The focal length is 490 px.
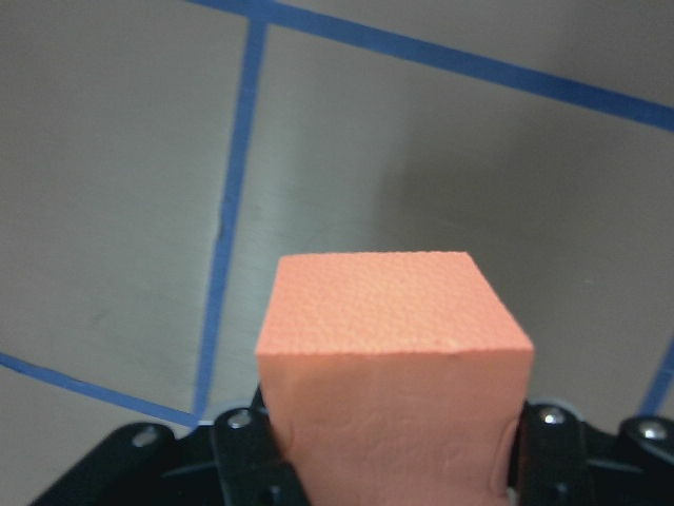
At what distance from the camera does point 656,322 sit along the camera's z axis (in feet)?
0.827

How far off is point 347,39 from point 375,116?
0.127 ft

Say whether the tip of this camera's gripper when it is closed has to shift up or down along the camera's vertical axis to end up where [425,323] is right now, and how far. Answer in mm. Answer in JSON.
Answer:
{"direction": "up", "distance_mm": 22}

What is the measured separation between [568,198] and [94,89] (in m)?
0.253

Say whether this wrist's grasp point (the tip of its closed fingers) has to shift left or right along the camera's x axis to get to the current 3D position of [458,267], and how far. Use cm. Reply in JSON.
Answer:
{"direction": "right", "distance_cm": 2.1}

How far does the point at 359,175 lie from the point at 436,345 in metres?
0.159

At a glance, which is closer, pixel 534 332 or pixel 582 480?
pixel 582 480

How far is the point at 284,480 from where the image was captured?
8.0 cm

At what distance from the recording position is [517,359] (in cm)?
10.7

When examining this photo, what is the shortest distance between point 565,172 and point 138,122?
222 millimetres

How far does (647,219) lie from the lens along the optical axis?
239mm

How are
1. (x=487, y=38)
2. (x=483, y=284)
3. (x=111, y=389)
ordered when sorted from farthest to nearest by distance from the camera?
(x=111, y=389) > (x=487, y=38) > (x=483, y=284)

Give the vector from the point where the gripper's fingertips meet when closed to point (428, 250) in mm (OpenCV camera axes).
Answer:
(32, -39, 102)

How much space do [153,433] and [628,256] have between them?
23.3cm

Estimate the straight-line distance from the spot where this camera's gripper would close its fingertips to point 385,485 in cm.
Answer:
4.4

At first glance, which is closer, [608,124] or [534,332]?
[608,124]

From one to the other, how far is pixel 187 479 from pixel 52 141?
249 millimetres

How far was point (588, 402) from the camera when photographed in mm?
271

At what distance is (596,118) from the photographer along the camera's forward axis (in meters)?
0.230

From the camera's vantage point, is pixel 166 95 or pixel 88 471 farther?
pixel 166 95

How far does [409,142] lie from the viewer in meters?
0.247

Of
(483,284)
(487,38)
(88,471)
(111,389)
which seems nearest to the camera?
(88,471)

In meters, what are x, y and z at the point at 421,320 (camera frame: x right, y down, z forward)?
(0.018, 0.017, 0.117)

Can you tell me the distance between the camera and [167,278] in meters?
0.291

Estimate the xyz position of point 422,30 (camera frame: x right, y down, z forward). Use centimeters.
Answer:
(3.6, -10.4, 23.1)

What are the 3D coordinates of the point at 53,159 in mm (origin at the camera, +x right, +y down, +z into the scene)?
(-167, -52, 280)

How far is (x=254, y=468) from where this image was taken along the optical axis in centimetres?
9.8
